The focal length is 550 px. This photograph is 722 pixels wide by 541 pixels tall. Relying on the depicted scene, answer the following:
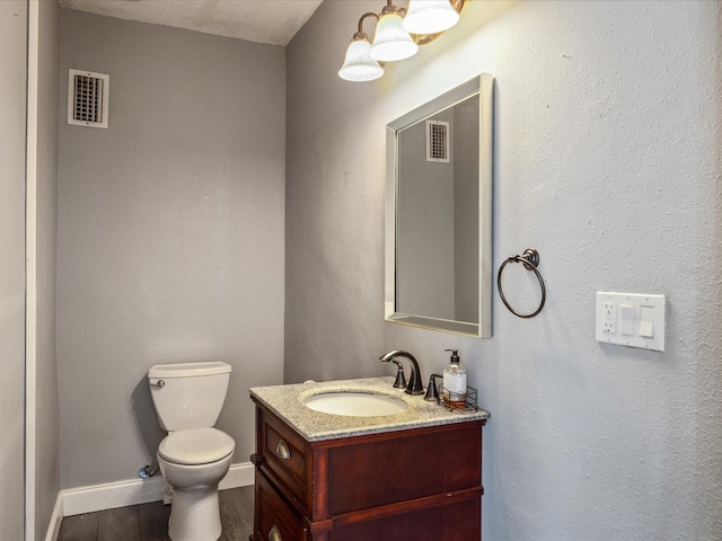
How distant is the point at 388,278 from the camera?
79.0 inches

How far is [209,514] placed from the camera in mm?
2465

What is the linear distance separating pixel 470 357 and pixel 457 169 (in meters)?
0.56

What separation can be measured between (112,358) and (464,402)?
2.05 metres

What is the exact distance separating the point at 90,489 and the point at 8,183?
190 centimetres

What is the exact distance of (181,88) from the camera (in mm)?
3002

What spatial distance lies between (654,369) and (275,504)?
1.11m

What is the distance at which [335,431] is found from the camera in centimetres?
133

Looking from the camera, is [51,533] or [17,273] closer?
[17,273]

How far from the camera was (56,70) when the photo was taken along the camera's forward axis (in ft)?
8.57

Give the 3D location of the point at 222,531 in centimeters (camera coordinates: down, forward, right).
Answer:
(122, 256, -65)

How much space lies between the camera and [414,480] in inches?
56.0

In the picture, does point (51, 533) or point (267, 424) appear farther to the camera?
point (51, 533)

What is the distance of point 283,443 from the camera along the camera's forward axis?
5.02ft

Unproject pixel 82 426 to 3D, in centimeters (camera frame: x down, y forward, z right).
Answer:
(79, 278, -141)

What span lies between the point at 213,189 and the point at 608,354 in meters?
2.43

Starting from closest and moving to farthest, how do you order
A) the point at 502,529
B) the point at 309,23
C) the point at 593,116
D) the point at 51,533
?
the point at 593,116 → the point at 502,529 → the point at 51,533 → the point at 309,23

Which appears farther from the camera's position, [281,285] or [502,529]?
[281,285]

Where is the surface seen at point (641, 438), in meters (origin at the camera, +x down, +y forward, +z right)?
(0.33, 1.06, 0.54)

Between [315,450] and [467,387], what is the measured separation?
1.66 ft

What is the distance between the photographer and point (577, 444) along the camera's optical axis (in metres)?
1.21

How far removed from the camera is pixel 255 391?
1.75 meters

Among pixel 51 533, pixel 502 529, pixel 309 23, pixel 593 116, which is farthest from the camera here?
pixel 309 23
